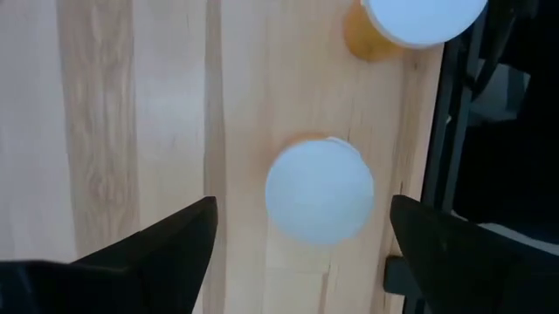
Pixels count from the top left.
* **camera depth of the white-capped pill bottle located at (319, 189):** 112 millimetres
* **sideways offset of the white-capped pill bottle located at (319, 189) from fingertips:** 5 millimetres right
